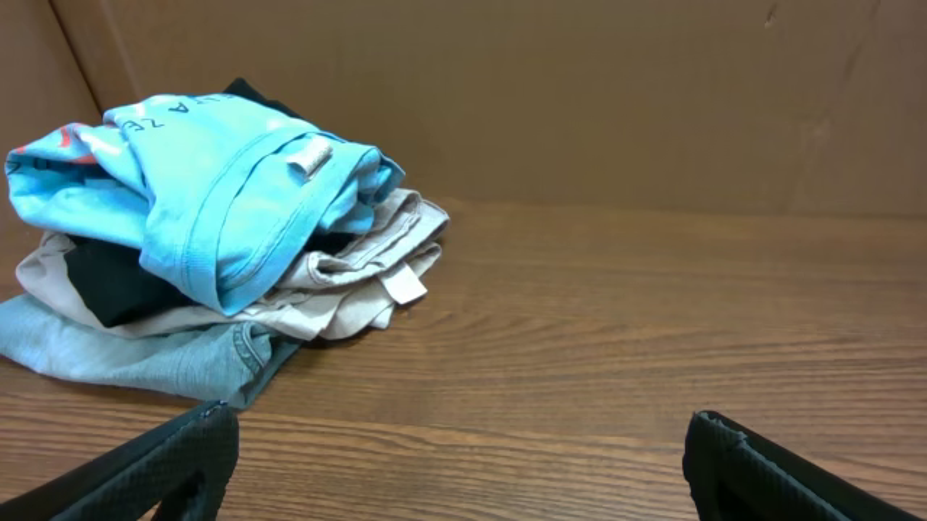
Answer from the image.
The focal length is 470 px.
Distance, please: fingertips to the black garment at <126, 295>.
Close to 28.5 cm.
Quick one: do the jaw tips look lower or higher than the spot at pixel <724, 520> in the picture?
In the picture, the jaw tips appear higher than the spot at pixel <724, 520>.
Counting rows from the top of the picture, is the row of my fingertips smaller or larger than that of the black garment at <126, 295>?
The row number is larger for the fingertips.
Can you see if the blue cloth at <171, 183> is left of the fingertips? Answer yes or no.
Yes.
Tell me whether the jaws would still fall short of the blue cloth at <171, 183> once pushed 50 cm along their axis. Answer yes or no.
No.
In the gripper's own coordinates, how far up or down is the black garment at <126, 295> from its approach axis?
Go 7.4 cm down.
